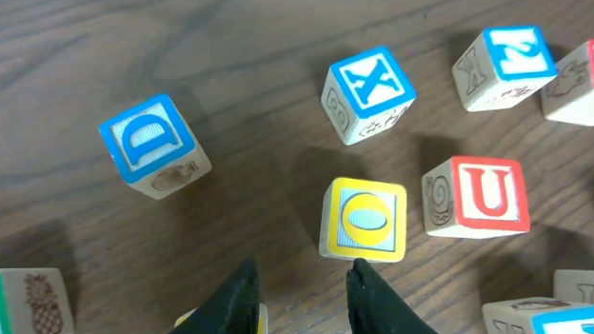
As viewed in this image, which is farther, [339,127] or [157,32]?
[157,32]

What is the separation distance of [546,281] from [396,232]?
0.090 meters

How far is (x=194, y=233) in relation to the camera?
0.143m

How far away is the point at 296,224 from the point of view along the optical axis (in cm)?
14.6

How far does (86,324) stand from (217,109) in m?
0.112

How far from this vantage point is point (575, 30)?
0.190m

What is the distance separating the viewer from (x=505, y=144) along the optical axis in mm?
164

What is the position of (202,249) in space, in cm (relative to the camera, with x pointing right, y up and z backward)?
(-4.3, -3.8, -14.1)

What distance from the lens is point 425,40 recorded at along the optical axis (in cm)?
18.2

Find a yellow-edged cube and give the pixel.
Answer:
(264, 318)

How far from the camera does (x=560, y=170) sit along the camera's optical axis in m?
0.161

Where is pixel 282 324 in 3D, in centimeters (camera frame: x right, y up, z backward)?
(-0.6, -6.8, -13.3)

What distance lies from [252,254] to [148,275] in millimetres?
46

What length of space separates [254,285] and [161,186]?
7.2 cm

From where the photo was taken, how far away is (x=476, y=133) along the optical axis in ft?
0.542

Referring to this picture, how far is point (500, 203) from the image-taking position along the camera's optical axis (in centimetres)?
12.2

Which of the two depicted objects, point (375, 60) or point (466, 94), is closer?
point (375, 60)
